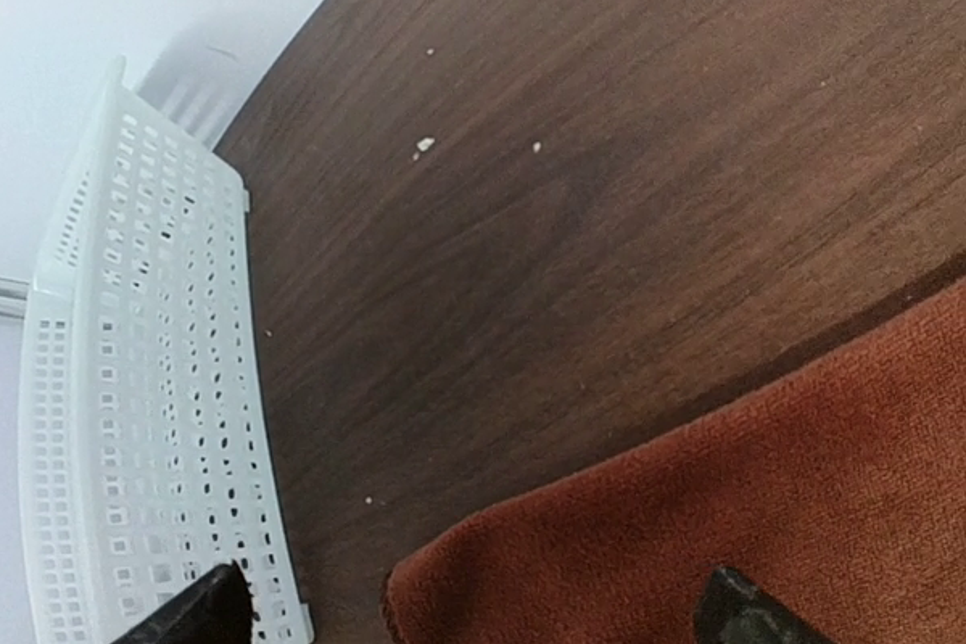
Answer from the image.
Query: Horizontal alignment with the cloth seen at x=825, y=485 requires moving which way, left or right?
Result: right
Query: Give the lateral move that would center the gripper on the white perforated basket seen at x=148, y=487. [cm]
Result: left: 11.5cm
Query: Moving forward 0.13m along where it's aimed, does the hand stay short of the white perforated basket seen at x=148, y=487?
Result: no
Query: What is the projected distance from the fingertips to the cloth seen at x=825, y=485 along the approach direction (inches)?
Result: roughly 0.6in
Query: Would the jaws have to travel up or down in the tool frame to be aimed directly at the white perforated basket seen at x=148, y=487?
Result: down
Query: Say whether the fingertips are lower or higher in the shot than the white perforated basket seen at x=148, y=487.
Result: lower
